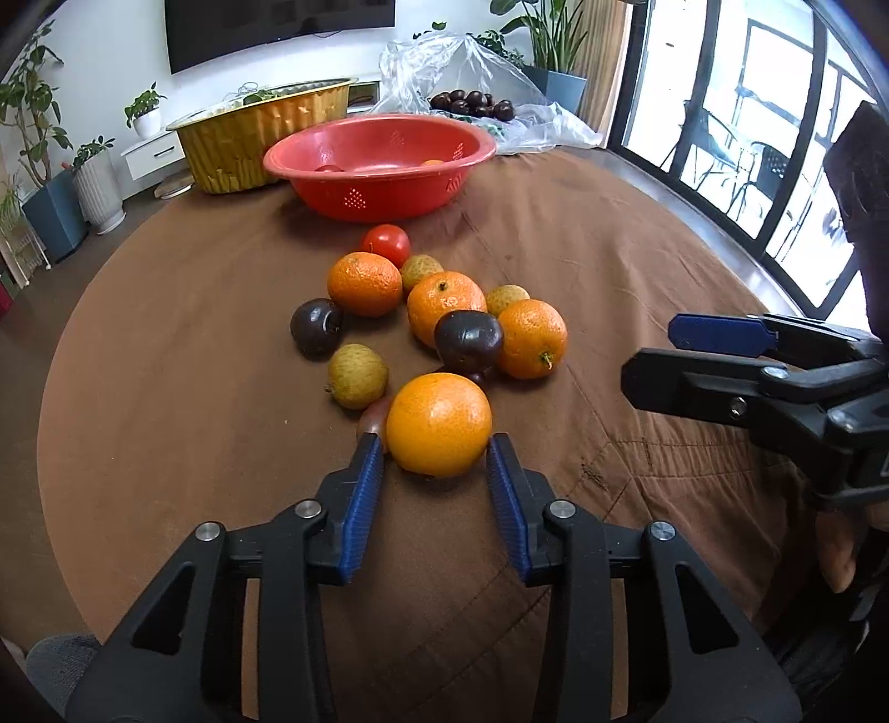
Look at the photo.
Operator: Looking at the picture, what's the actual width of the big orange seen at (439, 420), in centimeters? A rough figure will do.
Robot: Around 4 cm, I'd say.
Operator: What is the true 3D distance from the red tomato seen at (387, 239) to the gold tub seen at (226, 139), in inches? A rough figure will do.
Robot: The distance is about 9 in.
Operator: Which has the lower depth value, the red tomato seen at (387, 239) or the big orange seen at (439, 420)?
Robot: Should be the big orange.
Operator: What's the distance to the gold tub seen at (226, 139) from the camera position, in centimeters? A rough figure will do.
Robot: That's 24 cm.
